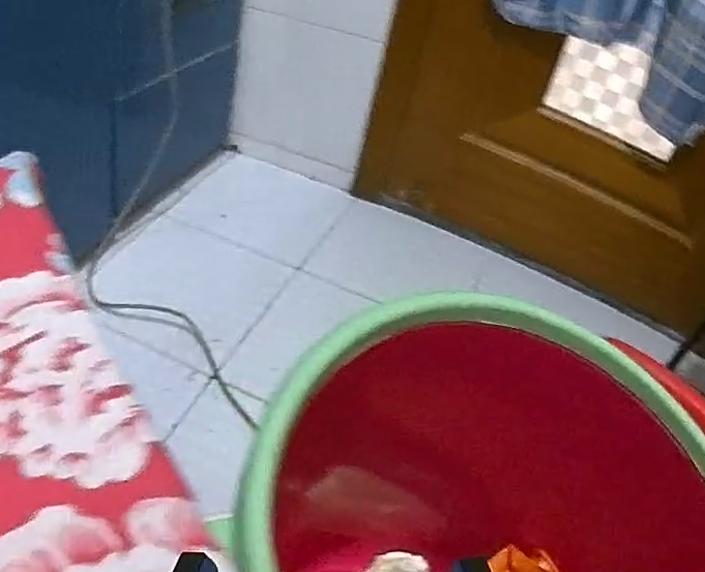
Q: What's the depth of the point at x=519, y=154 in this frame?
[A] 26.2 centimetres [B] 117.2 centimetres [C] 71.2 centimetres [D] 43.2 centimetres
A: [B]
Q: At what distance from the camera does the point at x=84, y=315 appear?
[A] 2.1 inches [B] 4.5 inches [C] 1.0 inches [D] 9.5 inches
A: [D]
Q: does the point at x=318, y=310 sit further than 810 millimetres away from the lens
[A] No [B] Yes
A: [B]
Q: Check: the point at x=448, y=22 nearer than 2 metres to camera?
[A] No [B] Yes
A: [B]
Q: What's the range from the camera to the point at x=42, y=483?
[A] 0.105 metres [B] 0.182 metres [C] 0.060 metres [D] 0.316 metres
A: [B]
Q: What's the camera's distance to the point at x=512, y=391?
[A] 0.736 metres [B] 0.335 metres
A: [B]
